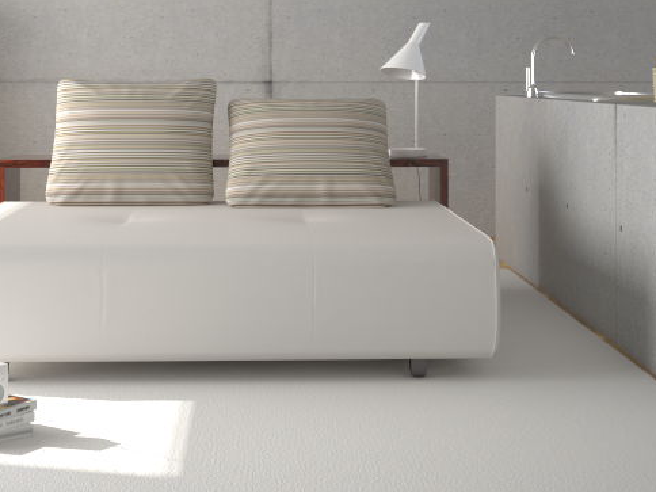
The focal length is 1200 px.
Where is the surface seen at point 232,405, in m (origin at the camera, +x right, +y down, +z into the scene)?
(-0.33, 0.54, 4.22)

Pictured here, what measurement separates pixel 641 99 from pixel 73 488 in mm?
3502

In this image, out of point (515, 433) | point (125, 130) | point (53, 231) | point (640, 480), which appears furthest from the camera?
point (125, 130)

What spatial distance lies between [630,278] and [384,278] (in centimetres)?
111

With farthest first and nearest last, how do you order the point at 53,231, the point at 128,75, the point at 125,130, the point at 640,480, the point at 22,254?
the point at 128,75, the point at 125,130, the point at 53,231, the point at 22,254, the point at 640,480

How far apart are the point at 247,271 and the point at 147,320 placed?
0.41 meters

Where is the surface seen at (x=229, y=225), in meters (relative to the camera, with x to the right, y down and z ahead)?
(-0.40, -0.08, 4.93)

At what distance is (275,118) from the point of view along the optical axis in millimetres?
5790

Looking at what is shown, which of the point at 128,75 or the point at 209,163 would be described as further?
the point at 128,75

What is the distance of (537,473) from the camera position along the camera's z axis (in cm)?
355

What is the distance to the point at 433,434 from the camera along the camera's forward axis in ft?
12.8

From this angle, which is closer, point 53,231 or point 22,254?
point 22,254

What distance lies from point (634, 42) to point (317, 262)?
4778 mm

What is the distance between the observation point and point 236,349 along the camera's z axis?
4472 mm

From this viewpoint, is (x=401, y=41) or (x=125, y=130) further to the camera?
(x=401, y=41)

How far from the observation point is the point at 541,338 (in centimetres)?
531

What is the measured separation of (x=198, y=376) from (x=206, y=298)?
0.35m

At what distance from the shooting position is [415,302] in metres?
4.48

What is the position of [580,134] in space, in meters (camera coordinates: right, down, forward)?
(1.17, -0.52, 5.58)

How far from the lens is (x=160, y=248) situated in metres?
4.43

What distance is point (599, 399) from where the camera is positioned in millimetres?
4340

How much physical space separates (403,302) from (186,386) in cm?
85

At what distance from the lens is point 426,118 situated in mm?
8394
